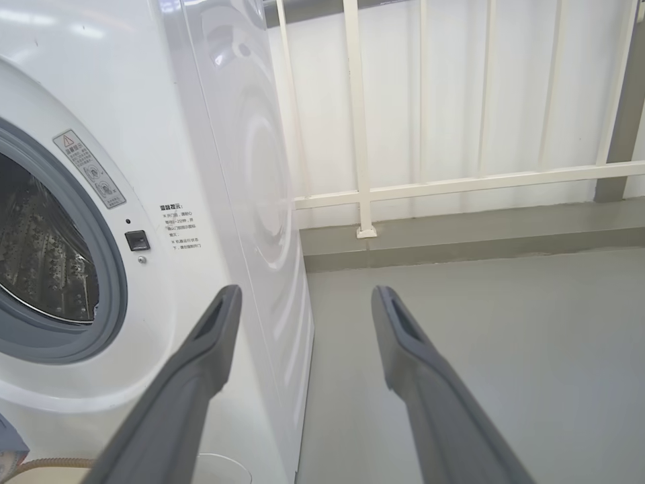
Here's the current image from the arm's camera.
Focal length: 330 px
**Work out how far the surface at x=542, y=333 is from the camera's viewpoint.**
703 millimetres

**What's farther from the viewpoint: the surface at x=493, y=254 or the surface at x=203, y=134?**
The surface at x=493, y=254

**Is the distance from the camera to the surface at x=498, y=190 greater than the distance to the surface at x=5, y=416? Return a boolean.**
True

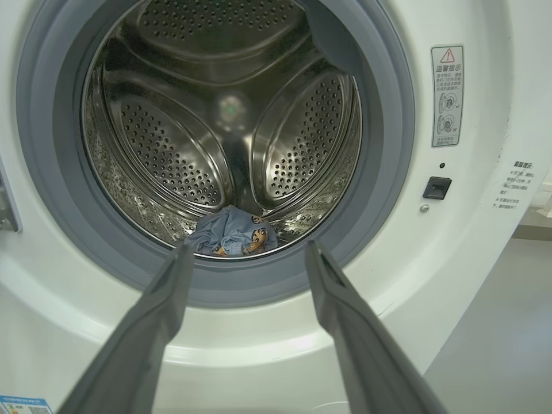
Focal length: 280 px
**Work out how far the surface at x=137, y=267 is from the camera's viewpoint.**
293 millimetres

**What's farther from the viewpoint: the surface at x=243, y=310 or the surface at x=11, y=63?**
The surface at x=243, y=310

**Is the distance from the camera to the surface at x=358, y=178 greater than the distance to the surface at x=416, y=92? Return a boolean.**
True

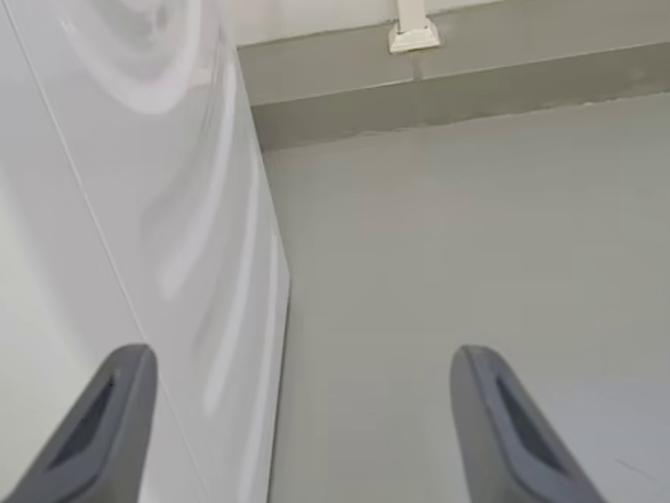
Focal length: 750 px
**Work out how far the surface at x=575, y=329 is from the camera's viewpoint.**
626 millimetres

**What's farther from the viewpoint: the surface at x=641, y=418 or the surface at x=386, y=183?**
The surface at x=386, y=183

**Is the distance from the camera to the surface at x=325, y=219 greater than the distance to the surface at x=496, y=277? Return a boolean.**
True

